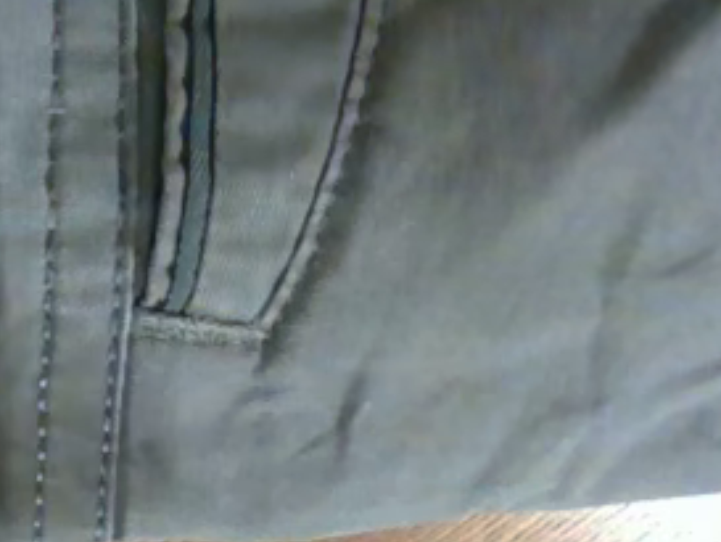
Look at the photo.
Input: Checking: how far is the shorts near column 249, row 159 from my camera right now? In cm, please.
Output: Its depth is about 12.8 cm.
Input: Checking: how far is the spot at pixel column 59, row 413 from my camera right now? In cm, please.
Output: Its depth is about 12.1 cm.
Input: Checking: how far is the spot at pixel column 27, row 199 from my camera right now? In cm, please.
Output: Its depth is about 11.5 cm.
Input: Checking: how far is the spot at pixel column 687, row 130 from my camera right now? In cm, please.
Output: Its depth is about 16.3 cm.
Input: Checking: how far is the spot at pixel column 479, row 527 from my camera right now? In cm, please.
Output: Its depth is about 17.1 cm.
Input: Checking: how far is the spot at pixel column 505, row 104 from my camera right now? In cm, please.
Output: Its depth is about 14.5 cm.
